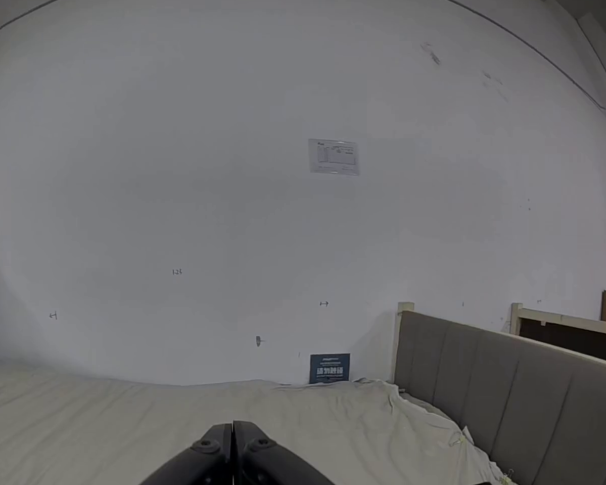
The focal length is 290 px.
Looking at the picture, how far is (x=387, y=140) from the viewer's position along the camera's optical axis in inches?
52.27

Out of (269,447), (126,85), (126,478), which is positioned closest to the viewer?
(269,447)

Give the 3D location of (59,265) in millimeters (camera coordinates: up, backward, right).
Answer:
(-52, -979, -1092)

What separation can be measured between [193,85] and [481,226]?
5.181ft

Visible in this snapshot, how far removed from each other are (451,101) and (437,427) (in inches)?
63.55

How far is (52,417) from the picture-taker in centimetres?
49.6

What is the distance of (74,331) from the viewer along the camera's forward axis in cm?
95.4

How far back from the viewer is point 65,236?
3.285 feet

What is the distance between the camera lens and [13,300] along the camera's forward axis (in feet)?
2.948

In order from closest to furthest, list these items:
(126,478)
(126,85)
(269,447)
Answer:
(269,447) → (126,478) → (126,85)

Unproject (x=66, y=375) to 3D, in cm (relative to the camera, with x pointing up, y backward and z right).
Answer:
(-54.0, -84.0, -100.2)

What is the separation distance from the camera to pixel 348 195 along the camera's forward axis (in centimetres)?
125.6

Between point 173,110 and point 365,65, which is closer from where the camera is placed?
point 173,110

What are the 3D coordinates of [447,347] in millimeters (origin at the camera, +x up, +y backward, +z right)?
(-291, -785, 458)

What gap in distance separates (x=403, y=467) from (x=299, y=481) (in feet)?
2.166

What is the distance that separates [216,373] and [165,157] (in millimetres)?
960

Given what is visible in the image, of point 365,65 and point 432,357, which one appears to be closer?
point 432,357

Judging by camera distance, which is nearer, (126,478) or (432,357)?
(126,478)

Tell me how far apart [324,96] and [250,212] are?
684 millimetres

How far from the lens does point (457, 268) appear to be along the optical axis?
1325mm

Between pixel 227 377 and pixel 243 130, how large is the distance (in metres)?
1.066

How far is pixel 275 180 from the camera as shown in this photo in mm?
1204

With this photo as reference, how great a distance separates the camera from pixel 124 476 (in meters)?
0.366
